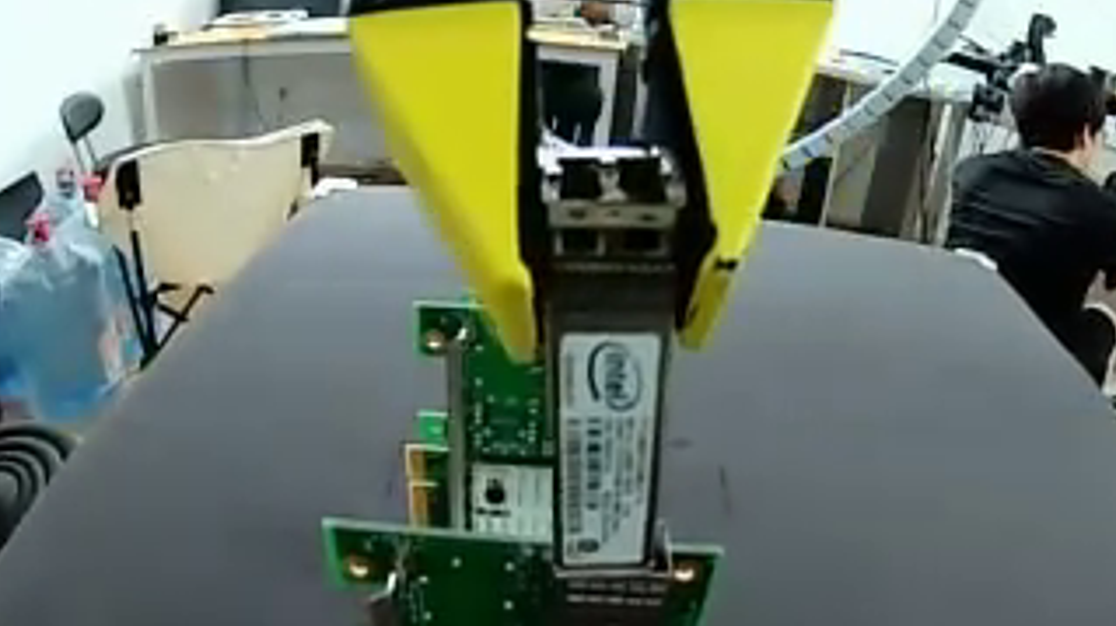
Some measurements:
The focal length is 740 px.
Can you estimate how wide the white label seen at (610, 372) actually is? 11mm.
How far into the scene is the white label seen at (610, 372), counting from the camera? 82mm.
